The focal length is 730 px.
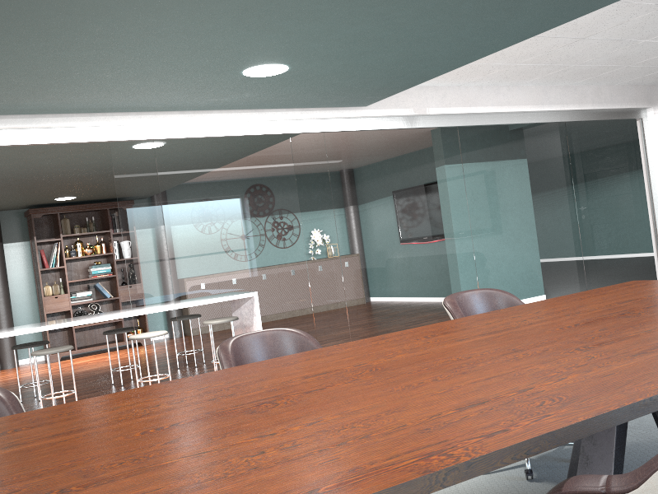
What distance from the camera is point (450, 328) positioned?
2.66 meters

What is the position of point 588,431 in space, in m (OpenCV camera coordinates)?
(0.46, 0.33, 1.29)

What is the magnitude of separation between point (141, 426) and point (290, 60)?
8.16 ft

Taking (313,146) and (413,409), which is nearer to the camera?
(413,409)

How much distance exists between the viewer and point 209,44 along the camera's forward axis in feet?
10.9

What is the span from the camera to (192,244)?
189 inches

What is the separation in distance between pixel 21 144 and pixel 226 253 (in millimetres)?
1427

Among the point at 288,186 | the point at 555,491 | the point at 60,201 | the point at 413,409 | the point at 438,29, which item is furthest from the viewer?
the point at 60,201

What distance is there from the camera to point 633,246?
22.9 ft

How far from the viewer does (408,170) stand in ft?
18.7

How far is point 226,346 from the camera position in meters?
2.75

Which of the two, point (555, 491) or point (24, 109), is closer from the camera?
point (555, 491)

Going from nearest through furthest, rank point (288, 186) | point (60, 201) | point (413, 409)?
point (413, 409) < point (288, 186) < point (60, 201)

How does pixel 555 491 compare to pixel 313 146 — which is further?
pixel 313 146

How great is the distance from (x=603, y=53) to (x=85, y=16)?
3.97 m

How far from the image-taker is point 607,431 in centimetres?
225

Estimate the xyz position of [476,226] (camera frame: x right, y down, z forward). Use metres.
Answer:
(1.22, -0.17, 6.01)

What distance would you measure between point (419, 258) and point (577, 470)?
3.45 meters

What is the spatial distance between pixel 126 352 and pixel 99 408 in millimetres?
7727

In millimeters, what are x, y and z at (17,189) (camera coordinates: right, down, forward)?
(-3236, -596, 7641)

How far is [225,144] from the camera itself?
16.3 feet

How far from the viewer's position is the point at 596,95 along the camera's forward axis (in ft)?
22.0

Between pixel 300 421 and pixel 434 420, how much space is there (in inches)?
11.8
